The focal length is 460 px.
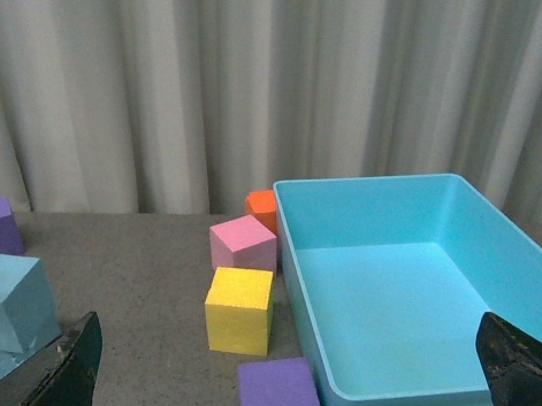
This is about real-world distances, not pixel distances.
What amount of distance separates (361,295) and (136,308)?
0.260 meters

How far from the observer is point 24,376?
0.073 meters

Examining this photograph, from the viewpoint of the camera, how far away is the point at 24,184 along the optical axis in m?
0.698

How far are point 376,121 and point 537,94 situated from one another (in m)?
0.209

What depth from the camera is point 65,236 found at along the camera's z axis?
0.641 metres

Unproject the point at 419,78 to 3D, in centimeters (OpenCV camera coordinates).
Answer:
(21.0, -17.6, 67.0)

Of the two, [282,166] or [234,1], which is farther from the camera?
[282,166]

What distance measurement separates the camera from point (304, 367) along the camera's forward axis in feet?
1.198

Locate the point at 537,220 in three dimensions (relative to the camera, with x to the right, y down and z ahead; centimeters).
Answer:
(41.6, 2.8, 73.8)

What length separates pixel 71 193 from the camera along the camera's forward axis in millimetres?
690

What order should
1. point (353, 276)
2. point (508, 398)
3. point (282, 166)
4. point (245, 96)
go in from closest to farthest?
point (508, 398) → point (353, 276) → point (245, 96) → point (282, 166)

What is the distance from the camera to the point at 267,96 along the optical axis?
0.637 metres

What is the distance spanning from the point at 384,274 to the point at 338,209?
10.0 centimetres

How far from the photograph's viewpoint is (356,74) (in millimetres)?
626

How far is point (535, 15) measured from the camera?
59.9cm

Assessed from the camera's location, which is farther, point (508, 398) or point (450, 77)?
point (450, 77)

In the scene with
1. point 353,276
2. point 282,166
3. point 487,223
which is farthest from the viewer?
point 282,166

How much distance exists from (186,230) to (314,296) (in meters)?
0.225

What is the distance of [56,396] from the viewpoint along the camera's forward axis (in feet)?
0.247

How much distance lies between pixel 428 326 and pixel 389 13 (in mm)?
381

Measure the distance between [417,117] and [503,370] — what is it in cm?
64.4

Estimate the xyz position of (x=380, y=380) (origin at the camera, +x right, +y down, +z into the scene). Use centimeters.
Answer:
(10.2, 16.7, 42.9)

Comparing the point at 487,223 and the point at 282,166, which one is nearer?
the point at 487,223
